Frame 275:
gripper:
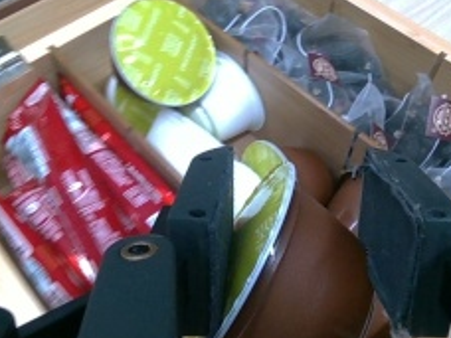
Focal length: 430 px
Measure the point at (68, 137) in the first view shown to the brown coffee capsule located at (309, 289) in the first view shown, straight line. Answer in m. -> 0.135
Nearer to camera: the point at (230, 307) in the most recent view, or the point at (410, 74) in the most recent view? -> point at (230, 307) in the most recent view
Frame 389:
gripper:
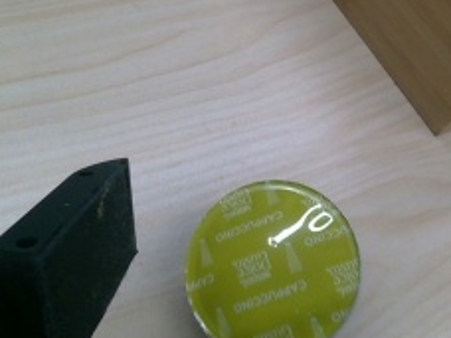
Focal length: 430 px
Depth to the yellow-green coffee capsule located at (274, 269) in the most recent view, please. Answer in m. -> 0.119
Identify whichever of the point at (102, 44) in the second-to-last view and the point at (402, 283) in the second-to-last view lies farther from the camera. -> point at (102, 44) in the second-to-last view
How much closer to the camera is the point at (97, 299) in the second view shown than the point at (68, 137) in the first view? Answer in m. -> 0.101
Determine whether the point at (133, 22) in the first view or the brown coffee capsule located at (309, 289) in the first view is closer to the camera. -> brown coffee capsule located at (309, 289) in the first view
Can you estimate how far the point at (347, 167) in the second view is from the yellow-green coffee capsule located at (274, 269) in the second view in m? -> 0.083
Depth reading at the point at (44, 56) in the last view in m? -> 0.200
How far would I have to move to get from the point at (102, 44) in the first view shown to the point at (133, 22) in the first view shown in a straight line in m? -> 0.043
